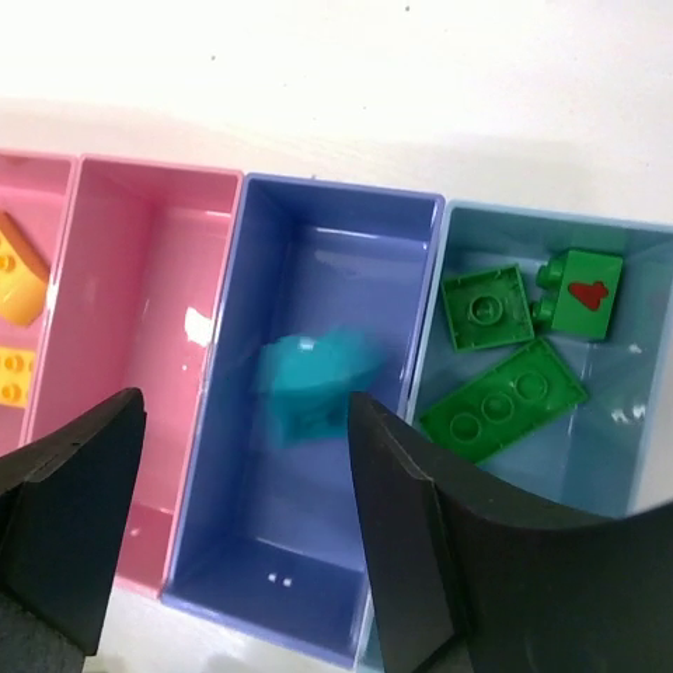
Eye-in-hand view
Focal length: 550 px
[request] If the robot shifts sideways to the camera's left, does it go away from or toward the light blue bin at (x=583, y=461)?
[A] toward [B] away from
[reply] B
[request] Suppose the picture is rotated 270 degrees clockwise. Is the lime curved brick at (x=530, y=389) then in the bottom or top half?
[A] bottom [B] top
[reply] B
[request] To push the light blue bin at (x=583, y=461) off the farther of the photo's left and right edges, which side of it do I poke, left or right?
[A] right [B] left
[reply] A
